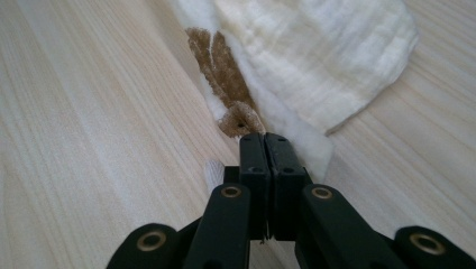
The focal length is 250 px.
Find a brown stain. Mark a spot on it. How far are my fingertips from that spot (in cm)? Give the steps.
Where the fingertips would meet: at (256, 148), depth ~ 11.2 cm
Brown stain: at (240, 122), depth ~ 10.3 cm
Ahead = object depth - fingertip depth = 10.3 - 11.2 = -0.9 cm
Right of the fingertips ~ -0.7 cm
Down from the fingertips ~ -1.1 cm
Distance = sqrt(ahead**2 + right**2 + down**2) = sqrt((-0.9)**2 + (-0.7)**2 + (-1.1)**2) = 1.6 cm
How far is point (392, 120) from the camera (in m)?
0.122
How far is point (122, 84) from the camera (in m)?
0.138
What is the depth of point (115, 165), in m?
0.119
